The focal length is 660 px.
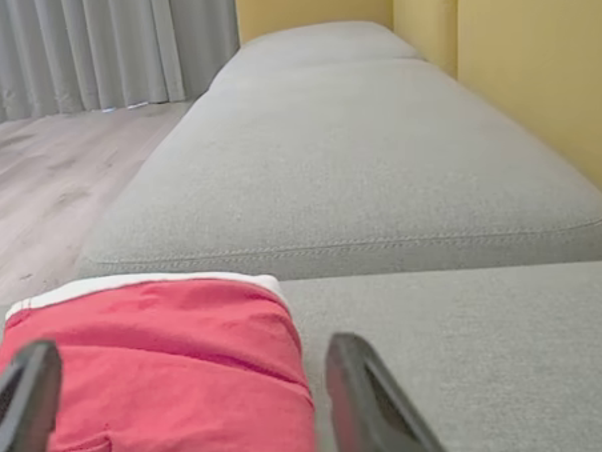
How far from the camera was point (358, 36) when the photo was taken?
2.15 meters

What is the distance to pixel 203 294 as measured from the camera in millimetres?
325

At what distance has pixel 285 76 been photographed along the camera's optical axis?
1.44 metres

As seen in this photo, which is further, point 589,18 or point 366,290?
point 589,18

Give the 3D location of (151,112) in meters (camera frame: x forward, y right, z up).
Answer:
(3.379, -0.769, 0.581)

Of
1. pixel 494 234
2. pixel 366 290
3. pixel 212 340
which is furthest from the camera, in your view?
pixel 494 234

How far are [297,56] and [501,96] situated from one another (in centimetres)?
77.1

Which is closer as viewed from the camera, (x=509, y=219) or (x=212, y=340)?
(x=212, y=340)

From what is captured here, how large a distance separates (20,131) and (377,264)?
318.6 cm

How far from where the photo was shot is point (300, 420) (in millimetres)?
255

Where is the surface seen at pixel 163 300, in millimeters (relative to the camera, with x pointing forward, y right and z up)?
(323, -69, -37)

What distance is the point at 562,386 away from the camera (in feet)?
1.06

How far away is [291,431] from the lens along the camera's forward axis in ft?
0.80

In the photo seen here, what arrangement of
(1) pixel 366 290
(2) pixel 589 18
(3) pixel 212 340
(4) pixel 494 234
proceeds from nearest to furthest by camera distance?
(3) pixel 212 340 < (1) pixel 366 290 < (4) pixel 494 234 < (2) pixel 589 18

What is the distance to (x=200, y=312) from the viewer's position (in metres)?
0.31

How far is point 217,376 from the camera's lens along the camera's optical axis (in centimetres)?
26.0

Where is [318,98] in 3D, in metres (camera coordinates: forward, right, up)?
(1.169, 0.026, 0.214)

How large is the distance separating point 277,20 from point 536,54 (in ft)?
6.33

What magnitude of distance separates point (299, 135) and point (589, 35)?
34.7 centimetres

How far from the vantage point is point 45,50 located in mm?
3631

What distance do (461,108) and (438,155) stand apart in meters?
0.26

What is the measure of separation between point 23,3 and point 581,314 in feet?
12.48
